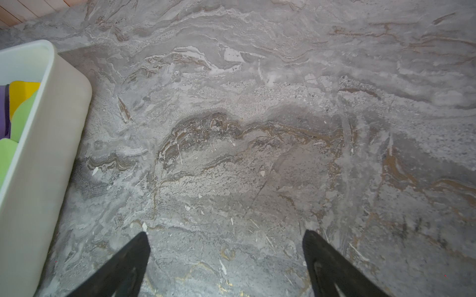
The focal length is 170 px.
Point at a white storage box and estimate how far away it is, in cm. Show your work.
Position in the image: (35, 184)
Opposite edges: (45, 40), (45, 258)
Span in the image = 258 - 40 = 218 px
Physical span ≈ 27.5 cm
Distance = focal length × physical span / span in the image = 170 × 27.5 / 218 = 21.4 cm
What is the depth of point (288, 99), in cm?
20.1
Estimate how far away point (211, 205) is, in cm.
19.0
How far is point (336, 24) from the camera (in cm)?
21.2
